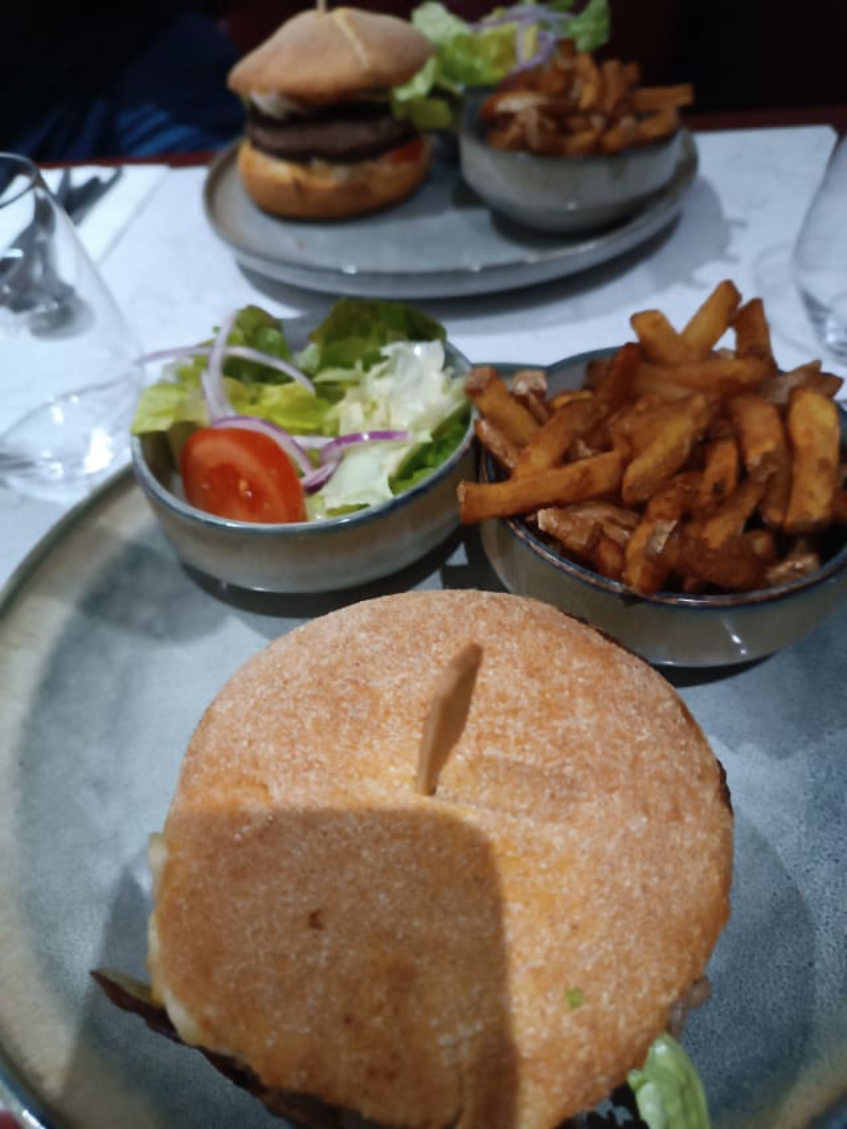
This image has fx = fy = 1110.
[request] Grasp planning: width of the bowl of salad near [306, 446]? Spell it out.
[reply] One hundred seventeen millimetres.
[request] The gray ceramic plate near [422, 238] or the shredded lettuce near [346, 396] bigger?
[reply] The gray ceramic plate.
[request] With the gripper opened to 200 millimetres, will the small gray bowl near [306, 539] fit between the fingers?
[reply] Yes.
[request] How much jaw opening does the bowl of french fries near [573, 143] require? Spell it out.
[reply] One hundred one millimetres.
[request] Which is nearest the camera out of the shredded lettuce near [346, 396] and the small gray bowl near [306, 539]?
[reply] The small gray bowl.
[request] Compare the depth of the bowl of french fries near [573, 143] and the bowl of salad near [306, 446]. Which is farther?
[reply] The bowl of french fries.
